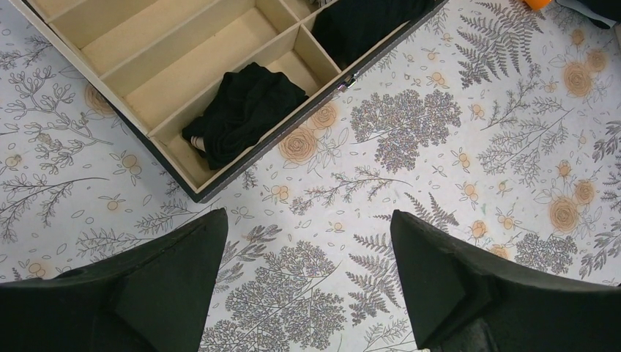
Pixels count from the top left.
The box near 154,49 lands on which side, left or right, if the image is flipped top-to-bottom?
left
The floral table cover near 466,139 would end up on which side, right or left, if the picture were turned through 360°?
right
